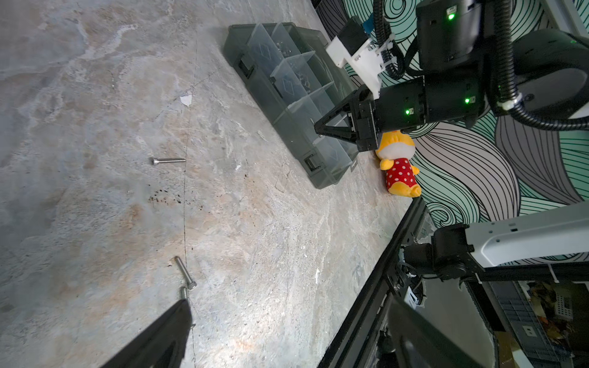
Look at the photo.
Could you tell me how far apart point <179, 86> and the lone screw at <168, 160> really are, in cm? Approximately 11.3 centimetres
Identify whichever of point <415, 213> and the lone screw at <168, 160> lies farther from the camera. Point <415, 213>
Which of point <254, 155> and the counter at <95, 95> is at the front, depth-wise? The counter at <95, 95>
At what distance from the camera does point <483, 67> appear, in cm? Approximately 21.6 centimetres
